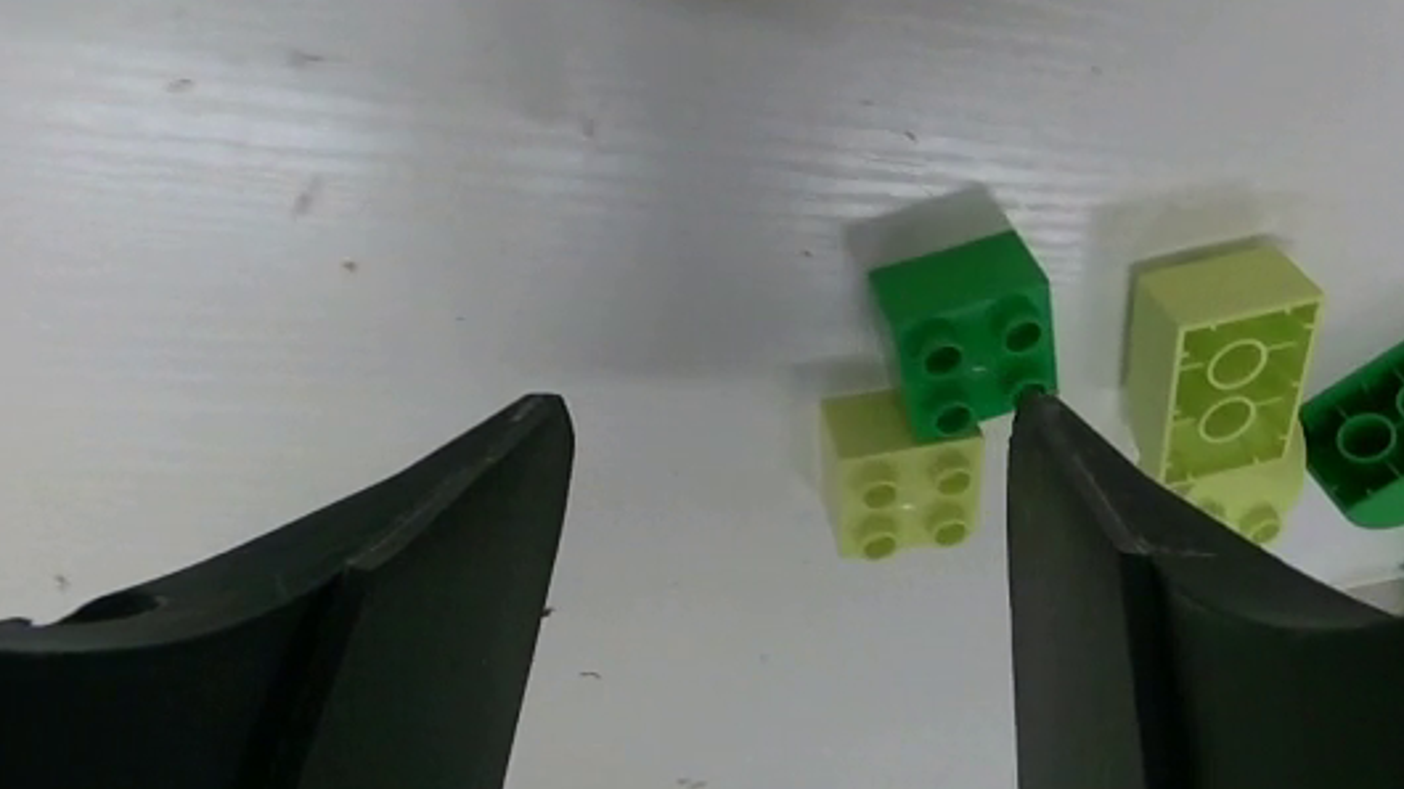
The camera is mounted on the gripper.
If this photo were cut into a left photo and a right photo, which one, right or left, would the pale yellow-green brick at x=1222, y=324 mostly fit into?
Right.
Turning the image 90 degrees clockwise, in which half would the pale yellow-green brick at x=1222, y=324 land, bottom or top?
Bottom.
